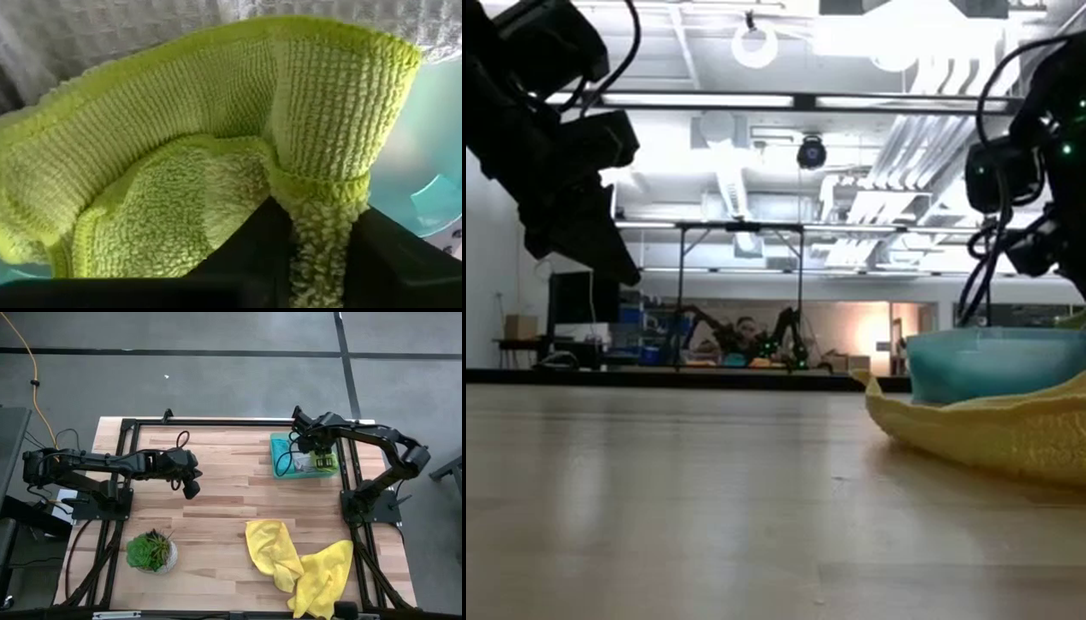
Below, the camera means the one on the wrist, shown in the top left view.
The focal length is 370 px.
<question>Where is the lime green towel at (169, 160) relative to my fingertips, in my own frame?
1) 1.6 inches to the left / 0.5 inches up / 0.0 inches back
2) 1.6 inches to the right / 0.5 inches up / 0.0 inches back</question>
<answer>1) 1.6 inches to the left / 0.5 inches up / 0.0 inches back</answer>
